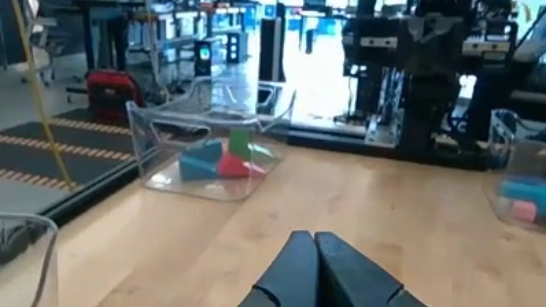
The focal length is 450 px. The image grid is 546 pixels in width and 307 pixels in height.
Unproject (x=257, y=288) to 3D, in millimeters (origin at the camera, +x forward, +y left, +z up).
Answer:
(74, 3, -23)

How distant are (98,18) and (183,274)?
175.79 inches

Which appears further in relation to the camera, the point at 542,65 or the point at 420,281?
the point at 542,65

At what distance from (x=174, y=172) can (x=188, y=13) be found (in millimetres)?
4410

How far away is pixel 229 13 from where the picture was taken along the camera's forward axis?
476.8 cm

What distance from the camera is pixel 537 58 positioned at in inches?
42.15

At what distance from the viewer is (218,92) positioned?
2.539ft

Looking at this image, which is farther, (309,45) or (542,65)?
(309,45)

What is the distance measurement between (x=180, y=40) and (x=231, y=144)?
14.290ft

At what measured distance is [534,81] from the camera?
108.5 centimetres

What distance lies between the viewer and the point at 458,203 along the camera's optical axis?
0.582 meters

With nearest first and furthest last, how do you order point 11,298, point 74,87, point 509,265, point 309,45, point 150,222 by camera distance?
point 11,298 < point 509,265 < point 150,222 < point 309,45 < point 74,87

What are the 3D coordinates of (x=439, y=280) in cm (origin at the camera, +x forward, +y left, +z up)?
(41.0, -15.6, -11.9)

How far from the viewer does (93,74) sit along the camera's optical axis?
407.8 cm

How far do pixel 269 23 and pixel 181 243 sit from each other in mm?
3511

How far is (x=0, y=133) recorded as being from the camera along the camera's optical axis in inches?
138.76

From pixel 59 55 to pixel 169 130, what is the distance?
16.263 ft

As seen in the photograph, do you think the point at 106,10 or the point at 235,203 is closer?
the point at 235,203

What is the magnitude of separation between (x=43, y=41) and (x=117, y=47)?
3.027 feet

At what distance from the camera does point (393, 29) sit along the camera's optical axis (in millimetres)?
567

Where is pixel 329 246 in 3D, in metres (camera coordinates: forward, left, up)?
(0.095, -0.012, -0.020)

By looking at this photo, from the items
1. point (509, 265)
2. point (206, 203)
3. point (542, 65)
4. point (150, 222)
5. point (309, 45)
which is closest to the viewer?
point (509, 265)

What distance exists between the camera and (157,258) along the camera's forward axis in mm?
423
